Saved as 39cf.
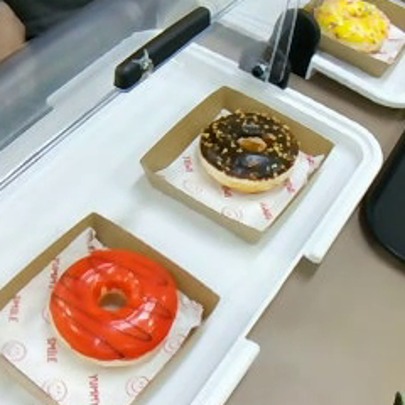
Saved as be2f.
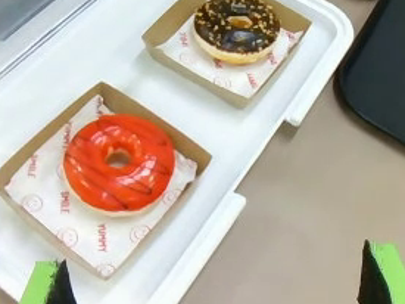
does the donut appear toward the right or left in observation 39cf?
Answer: left
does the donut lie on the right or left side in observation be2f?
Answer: left
